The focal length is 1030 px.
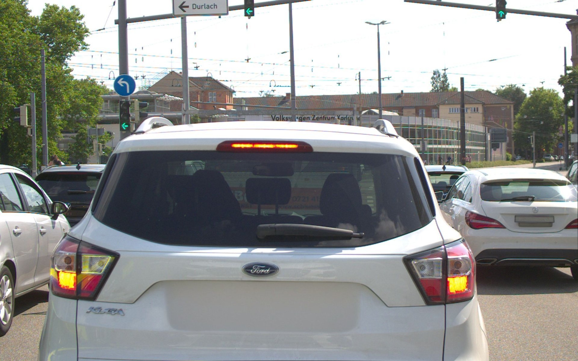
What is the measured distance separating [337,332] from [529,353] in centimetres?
525

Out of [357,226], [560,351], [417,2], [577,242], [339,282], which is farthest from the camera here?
[417,2]

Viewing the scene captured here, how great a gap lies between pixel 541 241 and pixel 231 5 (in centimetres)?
1708

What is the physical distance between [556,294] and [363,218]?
8755 millimetres

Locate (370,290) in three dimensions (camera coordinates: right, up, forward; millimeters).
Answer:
(291, -395, 3612)

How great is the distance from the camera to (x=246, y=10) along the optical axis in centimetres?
2790

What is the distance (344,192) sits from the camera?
3648mm

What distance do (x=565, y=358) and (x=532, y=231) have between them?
427 centimetres

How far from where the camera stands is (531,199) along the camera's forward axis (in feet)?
40.5

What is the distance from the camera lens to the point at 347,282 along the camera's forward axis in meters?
3.54

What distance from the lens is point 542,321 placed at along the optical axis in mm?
9957

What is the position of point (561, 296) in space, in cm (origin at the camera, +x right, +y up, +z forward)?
(314, -136, 1179)

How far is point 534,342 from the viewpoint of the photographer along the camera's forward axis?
8.84 m

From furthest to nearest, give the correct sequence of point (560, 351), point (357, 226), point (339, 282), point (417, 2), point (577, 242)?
1. point (417, 2)
2. point (577, 242)
3. point (560, 351)
4. point (357, 226)
5. point (339, 282)

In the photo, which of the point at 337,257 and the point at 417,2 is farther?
the point at 417,2

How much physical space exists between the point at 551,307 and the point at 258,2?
18.1 metres

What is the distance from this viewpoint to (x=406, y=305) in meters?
3.60

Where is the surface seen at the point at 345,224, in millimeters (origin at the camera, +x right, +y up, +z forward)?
(203, -166, 3602)

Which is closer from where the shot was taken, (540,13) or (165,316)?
(165,316)

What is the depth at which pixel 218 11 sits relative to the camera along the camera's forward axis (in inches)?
1093

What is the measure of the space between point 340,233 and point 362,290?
0.70ft

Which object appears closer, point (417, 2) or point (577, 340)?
point (577, 340)

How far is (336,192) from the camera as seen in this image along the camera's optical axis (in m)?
3.63
